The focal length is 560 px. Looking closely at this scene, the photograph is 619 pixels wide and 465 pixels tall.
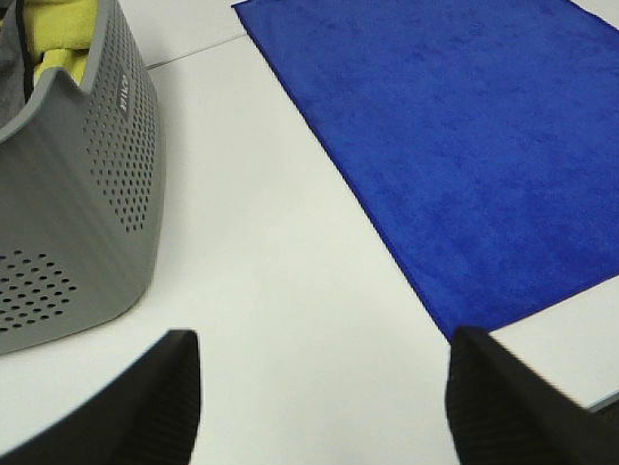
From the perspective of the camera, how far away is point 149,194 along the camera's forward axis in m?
0.501

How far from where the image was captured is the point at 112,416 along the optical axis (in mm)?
83

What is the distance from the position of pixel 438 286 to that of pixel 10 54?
0.404 m

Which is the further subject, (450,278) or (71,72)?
(71,72)

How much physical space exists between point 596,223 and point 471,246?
97 millimetres

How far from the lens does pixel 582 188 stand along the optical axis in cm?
45.9

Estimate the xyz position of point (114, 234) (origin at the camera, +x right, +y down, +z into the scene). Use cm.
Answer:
(-14.2, 0.1, 41.4)

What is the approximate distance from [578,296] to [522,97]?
22.6cm

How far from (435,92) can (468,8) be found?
0.527 ft

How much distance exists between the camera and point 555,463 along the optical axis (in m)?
0.073

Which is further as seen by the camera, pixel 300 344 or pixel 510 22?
pixel 510 22

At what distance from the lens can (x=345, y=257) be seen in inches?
18.09

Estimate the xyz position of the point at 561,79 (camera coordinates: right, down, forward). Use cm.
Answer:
(24.8, -15.1, 54.8)

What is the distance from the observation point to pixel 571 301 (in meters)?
0.399

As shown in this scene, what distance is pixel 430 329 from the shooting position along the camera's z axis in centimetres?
40.4

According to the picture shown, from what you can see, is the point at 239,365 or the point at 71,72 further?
the point at 71,72

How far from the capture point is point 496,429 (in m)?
0.094

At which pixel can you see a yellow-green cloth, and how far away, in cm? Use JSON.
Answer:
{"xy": [57, 34], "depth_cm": 49.0}
